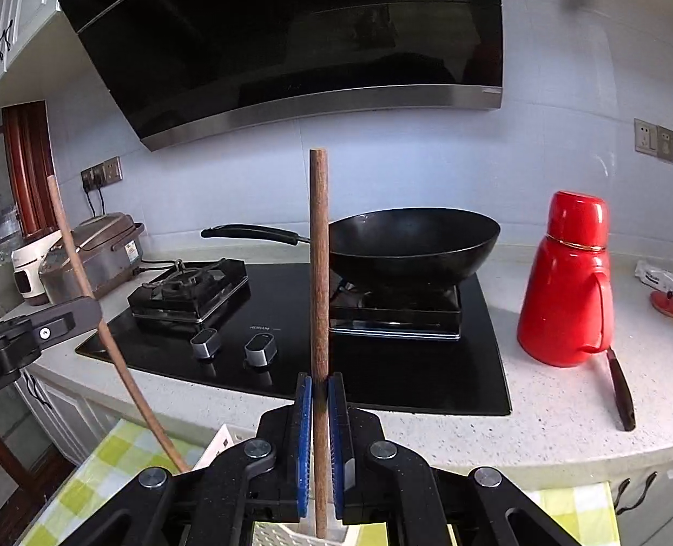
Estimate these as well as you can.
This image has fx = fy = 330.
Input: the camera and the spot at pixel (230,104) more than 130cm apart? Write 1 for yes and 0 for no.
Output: 0
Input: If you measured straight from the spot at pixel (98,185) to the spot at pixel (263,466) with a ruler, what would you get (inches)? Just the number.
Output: 52.1
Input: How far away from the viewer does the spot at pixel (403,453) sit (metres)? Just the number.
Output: 0.072
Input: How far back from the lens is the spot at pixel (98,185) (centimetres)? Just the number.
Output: 99.1
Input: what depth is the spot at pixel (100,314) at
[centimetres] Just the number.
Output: 15.2
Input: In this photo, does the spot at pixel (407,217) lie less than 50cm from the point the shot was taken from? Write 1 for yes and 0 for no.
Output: 0
